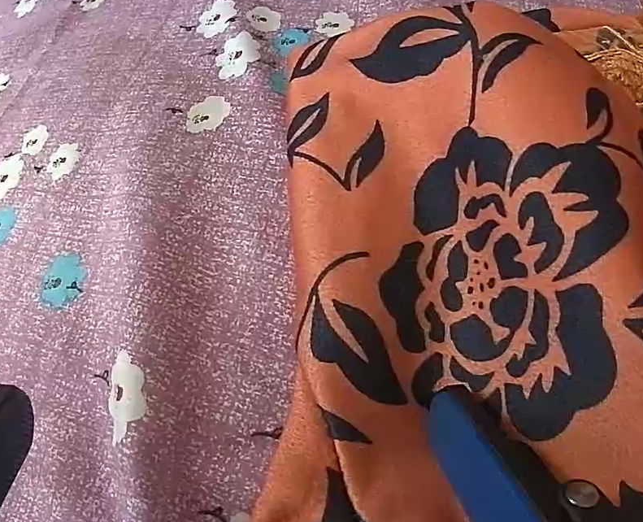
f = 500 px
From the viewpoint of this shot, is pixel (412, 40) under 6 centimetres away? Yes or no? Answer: no
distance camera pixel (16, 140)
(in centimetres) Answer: Estimated at 20.5 centimetres.
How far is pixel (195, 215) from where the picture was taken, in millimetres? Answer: Close to 167 millimetres.
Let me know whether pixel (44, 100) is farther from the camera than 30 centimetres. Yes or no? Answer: no
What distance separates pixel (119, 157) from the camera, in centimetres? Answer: Its depth is about 18.3 centimetres.
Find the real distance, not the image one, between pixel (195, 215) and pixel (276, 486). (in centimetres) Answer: Looks like 9.6 centimetres.
